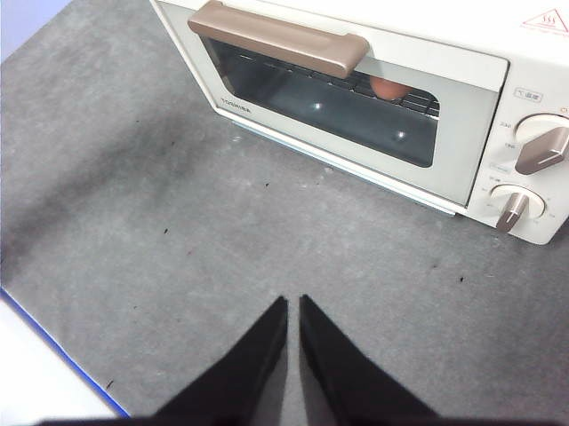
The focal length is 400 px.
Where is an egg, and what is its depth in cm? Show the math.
Location: (388, 87)
Edges: (371, 85), (404, 95)
Span in pixels = √((404 - 371)² + (95 - 85)²) = 34 px
Actual span ≈ 2.5 cm
Distance = focal length · actual span / span in pixels = 400 · 2.5 / 34 = 29.4 cm
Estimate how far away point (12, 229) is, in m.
0.497
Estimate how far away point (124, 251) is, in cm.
44.4
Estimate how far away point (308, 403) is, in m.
0.101
